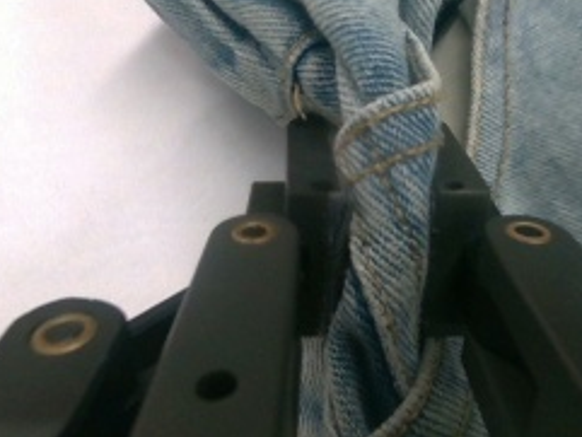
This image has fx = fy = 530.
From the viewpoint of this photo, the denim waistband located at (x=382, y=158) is 0.086 m away.
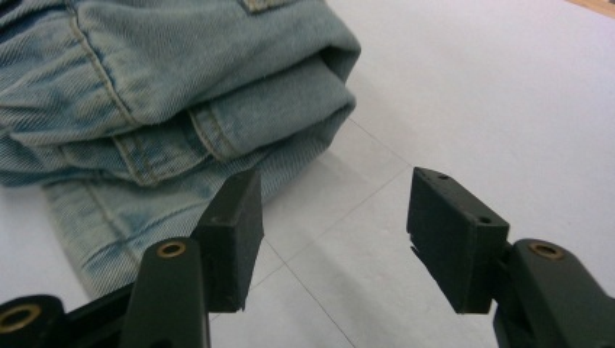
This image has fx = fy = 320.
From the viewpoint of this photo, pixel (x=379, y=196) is 0.173 m away.
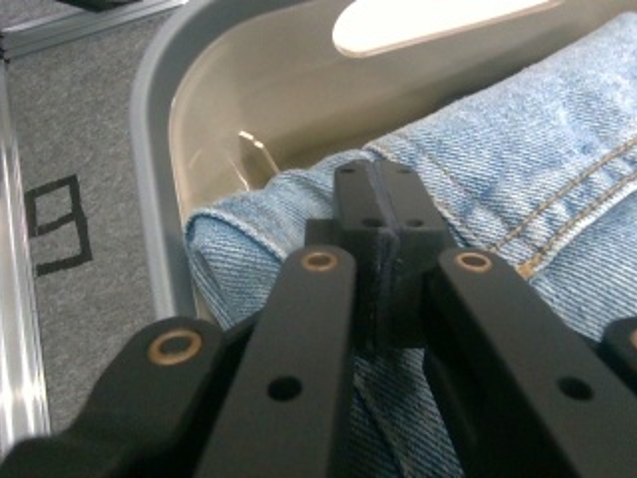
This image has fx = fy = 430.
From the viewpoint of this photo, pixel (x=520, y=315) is 0.065 m away.
